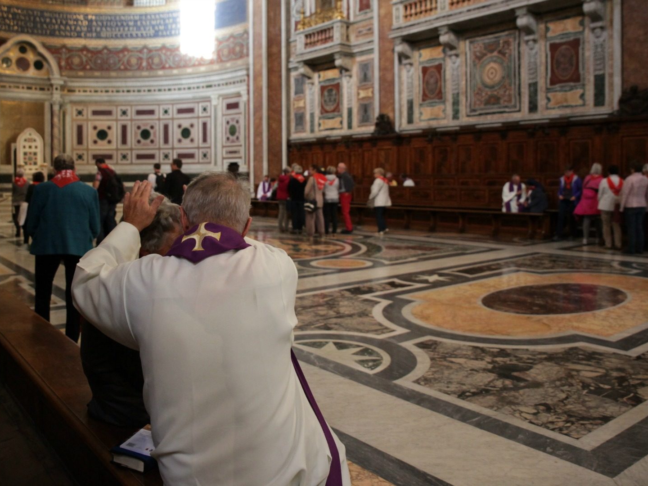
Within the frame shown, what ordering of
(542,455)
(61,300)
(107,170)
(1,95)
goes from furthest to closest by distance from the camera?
(1,95) > (107,170) > (61,300) > (542,455)

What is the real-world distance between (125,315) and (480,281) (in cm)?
671

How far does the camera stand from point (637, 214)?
10.5 m

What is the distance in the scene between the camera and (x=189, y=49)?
20.2 metres

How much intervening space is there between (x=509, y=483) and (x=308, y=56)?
58.1 feet

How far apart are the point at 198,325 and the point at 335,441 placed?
62 centimetres

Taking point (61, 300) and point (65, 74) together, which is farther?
point (65, 74)

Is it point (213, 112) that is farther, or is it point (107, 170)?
point (213, 112)

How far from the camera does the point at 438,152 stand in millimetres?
16255

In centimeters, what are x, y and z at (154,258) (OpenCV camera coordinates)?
(-47, 4, 164)

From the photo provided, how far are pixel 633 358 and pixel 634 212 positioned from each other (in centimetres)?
668

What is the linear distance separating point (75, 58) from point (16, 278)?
19.0m

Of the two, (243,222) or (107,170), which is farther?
(107,170)

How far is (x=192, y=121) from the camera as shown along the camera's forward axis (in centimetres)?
2423

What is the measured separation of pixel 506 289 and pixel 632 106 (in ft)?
24.9

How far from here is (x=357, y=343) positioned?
4.99 metres

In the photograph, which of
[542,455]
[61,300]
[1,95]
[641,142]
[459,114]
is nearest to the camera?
[542,455]

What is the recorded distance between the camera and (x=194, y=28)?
2047 centimetres

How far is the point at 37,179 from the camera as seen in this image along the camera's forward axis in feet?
32.2

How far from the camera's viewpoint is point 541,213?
1274cm

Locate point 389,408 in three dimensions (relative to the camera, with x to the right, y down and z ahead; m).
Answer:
(0.38, 0.98, 3.61)

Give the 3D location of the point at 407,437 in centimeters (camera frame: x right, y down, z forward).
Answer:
(43, 102, 319)

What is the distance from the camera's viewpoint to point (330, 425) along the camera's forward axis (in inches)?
134
